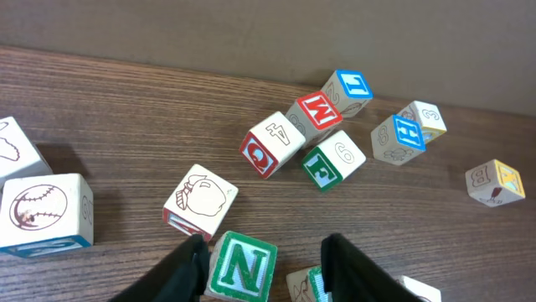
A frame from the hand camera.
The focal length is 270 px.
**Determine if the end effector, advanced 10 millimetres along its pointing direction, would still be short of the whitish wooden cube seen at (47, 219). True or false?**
true

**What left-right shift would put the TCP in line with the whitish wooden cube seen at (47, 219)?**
0.098 metres left

